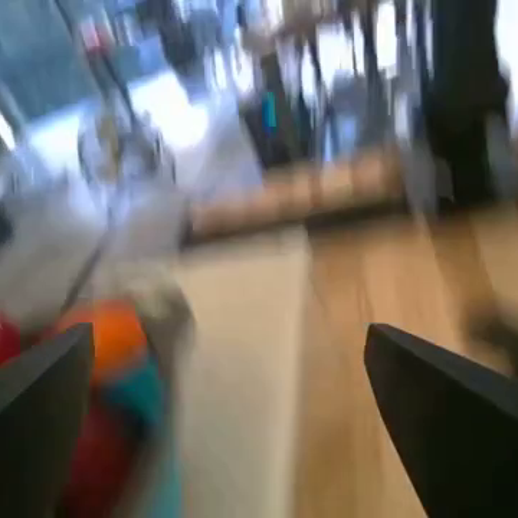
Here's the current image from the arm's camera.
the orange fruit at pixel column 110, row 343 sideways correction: 2.0 in left
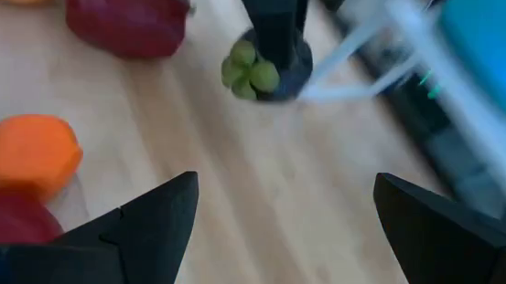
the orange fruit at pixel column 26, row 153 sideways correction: 4.6 in left
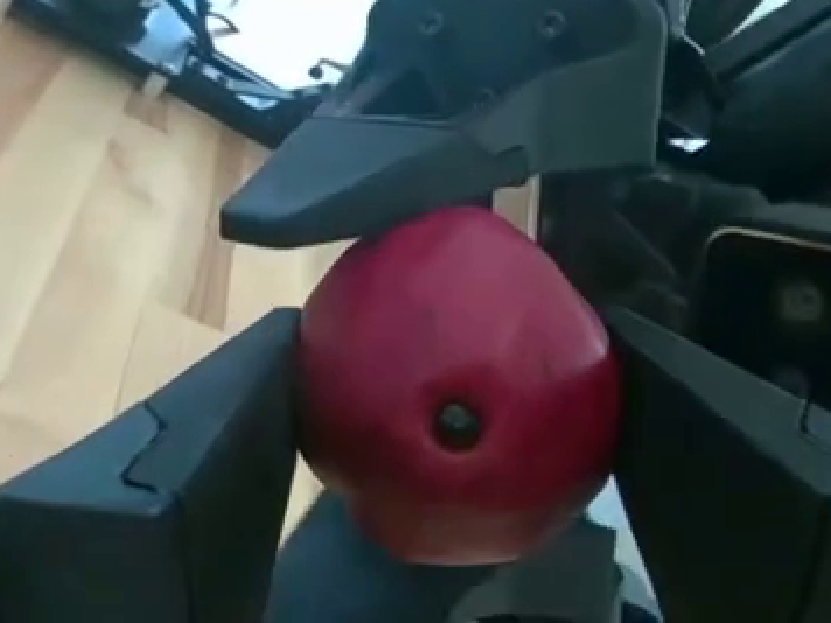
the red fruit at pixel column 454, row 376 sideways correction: 0.1 in left
